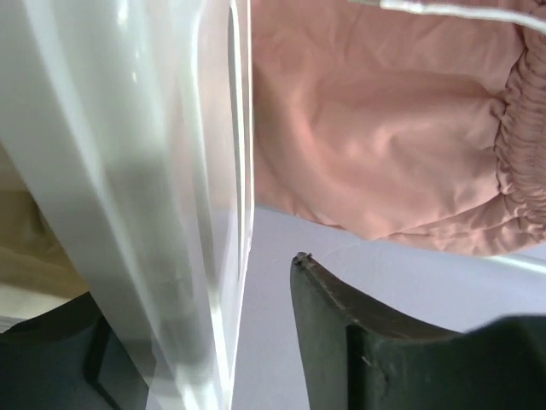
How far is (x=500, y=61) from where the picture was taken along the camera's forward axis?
0.236 m

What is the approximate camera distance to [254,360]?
0.523 meters

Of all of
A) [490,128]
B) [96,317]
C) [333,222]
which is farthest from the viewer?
[333,222]

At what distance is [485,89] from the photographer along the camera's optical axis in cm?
25.5

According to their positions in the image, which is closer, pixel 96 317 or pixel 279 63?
pixel 96 317

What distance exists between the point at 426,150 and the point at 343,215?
0.294 feet

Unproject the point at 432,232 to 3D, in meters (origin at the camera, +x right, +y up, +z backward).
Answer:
(0.136, -0.024, -0.334)

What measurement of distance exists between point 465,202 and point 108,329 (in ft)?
0.970

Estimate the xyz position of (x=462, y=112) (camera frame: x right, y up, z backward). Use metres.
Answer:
(0.129, 0.063, -0.268)

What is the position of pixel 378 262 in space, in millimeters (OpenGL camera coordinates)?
(153, -85, -560)

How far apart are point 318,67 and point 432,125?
0.312 ft

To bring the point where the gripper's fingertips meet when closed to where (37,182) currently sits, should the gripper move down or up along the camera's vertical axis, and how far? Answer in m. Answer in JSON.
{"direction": "up", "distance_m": 0.023}

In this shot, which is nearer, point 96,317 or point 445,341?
point 445,341

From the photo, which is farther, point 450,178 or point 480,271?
point 480,271

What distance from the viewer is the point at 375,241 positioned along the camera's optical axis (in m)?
0.573

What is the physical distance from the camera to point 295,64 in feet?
0.981

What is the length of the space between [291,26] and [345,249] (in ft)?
1.203

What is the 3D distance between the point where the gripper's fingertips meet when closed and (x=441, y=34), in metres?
0.197

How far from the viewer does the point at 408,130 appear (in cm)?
29.4

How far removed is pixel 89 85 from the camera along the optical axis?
46 millimetres

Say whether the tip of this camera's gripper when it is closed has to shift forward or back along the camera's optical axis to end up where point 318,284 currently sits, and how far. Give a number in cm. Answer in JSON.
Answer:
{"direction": "back", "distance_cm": 4.5}

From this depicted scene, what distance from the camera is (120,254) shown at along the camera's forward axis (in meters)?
0.060

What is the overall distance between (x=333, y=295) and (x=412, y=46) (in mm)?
215

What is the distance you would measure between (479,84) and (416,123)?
0.046 metres

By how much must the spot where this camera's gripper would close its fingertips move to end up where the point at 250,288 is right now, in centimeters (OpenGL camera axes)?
(-1.6, -10.7, -41.3)

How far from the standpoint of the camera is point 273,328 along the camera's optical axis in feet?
1.762

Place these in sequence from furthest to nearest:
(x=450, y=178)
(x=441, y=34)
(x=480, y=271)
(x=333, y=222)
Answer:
1. (x=480, y=271)
2. (x=333, y=222)
3. (x=450, y=178)
4. (x=441, y=34)
